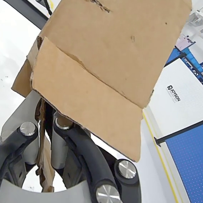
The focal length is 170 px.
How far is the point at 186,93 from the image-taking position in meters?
3.342

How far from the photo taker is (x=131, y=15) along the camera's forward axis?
0.120m

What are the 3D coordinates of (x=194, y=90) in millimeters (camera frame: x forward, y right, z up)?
(3297, 1482, 181)

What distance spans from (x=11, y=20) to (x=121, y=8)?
51.6 centimetres

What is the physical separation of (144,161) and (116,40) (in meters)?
2.474

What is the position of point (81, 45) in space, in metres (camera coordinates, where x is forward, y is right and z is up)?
(0.108, -0.013, 0.035)

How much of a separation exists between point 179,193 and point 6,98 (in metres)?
2.932

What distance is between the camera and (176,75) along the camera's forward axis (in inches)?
141.89

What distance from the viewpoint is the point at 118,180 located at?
0.259ft

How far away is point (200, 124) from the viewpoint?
9.684ft

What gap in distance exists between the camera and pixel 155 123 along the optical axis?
11.224 feet

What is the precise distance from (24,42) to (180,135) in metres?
2.981

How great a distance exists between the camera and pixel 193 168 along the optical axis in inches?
108.10

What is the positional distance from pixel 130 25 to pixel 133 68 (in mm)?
29

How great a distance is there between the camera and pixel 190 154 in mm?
2846

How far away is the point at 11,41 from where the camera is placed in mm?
439

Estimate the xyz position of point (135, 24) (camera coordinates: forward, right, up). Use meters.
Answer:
(0.122, 0.022, 0.051)

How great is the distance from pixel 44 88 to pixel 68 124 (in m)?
0.022
